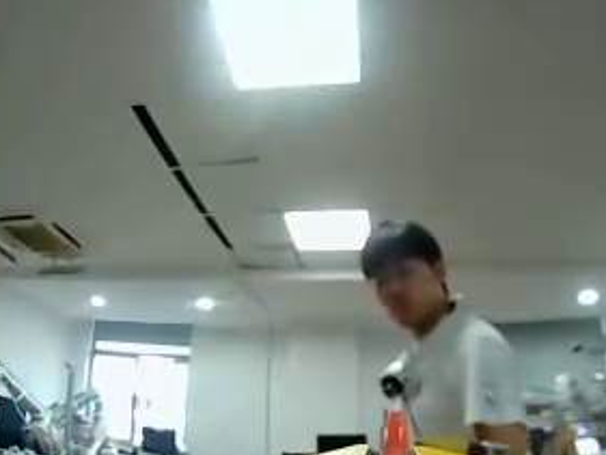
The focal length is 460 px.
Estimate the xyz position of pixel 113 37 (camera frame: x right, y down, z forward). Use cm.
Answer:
(-90.3, -85.6, 184.2)

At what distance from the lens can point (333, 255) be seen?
12.644 feet

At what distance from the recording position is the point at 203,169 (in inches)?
109.21

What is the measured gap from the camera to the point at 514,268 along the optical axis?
381.0 centimetres

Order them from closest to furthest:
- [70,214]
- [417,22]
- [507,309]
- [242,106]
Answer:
[417,22]
[242,106]
[70,214]
[507,309]

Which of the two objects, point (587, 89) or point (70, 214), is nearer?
point (587, 89)

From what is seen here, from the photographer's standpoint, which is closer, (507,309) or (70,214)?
(70,214)

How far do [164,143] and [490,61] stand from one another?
5.887ft

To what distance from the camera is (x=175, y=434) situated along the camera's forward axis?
491.4 cm

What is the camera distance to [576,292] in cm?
406.7

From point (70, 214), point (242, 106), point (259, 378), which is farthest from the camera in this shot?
point (259, 378)

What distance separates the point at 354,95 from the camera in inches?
84.66

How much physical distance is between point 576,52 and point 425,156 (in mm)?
1064

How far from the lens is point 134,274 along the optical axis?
422.3cm

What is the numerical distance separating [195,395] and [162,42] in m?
4.306

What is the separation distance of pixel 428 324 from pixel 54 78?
2157 mm

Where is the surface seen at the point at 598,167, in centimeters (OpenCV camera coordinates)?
(183.6, -41.3, 243.2)

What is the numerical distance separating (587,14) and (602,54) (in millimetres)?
283

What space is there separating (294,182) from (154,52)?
1249 mm

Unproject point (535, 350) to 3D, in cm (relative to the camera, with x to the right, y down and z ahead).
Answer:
(257.4, 138.7, 450.9)

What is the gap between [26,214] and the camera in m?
3.333

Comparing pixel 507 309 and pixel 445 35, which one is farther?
pixel 507 309

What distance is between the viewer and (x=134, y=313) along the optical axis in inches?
202.44
